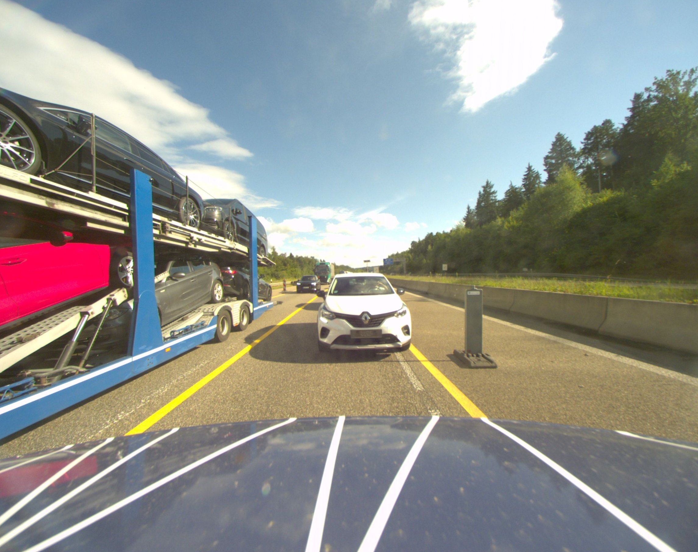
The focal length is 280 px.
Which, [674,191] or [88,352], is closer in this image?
[88,352]

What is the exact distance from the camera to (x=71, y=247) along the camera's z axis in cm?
353

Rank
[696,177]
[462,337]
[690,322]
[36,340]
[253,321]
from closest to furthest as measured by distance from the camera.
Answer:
1. [36,340]
2. [690,322]
3. [462,337]
4. [253,321]
5. [696,177]

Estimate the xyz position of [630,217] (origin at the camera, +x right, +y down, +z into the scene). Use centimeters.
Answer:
(2900, -601, 2940)

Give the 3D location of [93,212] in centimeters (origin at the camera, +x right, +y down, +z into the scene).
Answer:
(-322, -80, 341)

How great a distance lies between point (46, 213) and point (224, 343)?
14.3ft

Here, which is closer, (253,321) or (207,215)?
(207,215)

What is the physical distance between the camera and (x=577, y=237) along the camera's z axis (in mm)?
36184

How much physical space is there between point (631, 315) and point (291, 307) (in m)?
12.3

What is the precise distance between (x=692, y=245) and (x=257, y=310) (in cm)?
3323

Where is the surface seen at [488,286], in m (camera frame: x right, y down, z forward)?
(5.99, 0.48, 12.10)

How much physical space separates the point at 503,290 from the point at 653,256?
27.4m

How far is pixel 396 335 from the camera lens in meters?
4.79

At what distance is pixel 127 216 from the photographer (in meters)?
3.81

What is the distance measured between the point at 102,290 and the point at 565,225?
1786 inches

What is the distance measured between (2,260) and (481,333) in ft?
20.2

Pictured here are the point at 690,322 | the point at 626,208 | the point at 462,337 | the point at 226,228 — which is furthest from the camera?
the point at 626,208

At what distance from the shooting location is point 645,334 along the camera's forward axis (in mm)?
5539

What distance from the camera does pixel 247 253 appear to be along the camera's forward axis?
28.7ft

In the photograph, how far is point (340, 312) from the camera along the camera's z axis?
5115 mm

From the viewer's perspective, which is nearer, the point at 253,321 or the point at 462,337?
the point at 462,337

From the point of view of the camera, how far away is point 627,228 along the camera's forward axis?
28428 mm

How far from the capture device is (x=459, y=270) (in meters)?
71.2
